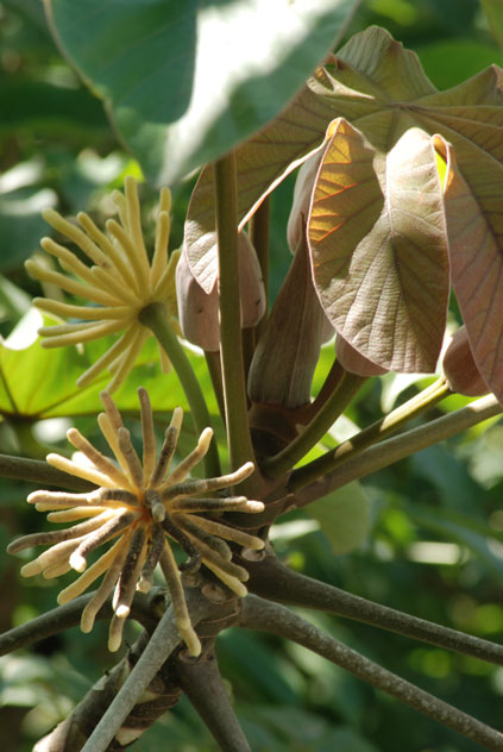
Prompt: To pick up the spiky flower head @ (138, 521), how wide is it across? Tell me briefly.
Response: Best guess: 13.5 cm.

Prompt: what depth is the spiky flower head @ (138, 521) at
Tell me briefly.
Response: 83.0 cm, roughly.

